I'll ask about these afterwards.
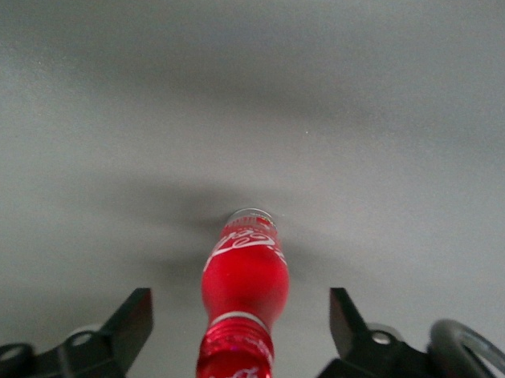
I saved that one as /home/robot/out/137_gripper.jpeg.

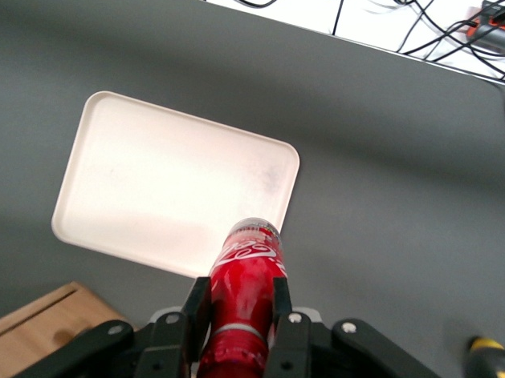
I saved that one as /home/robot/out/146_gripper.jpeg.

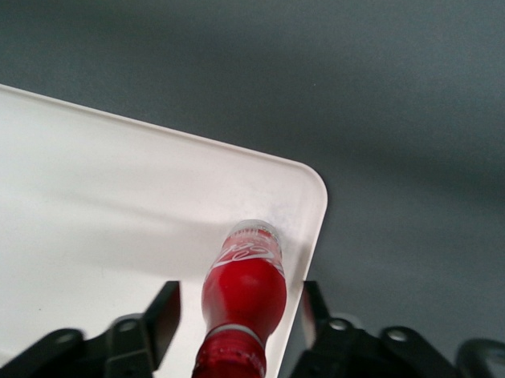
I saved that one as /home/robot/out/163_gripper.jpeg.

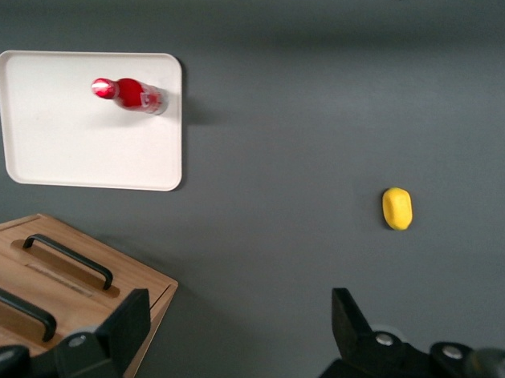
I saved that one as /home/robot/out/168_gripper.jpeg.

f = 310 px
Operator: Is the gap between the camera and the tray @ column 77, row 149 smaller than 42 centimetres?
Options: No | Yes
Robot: No
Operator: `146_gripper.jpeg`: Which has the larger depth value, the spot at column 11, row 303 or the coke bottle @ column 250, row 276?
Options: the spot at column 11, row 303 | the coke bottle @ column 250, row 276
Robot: the spot at column 11, row 303
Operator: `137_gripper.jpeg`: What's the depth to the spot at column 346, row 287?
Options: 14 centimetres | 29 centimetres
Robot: 29 centimetres
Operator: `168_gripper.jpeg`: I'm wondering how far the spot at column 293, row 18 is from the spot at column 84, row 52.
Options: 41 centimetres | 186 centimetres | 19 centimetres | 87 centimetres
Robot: 41 centimetres
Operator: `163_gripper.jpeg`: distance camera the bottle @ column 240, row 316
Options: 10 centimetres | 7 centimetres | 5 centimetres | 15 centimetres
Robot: 15 centimetres
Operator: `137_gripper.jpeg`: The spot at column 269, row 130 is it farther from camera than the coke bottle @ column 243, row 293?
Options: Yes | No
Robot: Yes
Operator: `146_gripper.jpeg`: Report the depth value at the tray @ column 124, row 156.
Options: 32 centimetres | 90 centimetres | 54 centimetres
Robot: 54 centimetres
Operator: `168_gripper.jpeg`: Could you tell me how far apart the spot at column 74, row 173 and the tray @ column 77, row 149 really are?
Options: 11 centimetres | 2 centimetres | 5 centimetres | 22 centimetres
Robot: 5 centimetres
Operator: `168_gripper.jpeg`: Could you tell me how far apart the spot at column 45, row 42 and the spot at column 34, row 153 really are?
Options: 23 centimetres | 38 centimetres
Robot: 23 centimetres
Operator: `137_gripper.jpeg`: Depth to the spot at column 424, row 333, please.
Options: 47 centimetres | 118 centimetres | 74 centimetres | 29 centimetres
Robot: 29 centimetres
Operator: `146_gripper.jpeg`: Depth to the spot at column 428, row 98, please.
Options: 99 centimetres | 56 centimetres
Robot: 56 centimetres
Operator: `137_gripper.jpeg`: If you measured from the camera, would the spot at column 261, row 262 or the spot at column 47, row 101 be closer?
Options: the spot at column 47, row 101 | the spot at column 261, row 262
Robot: the spot at column 261, row 262
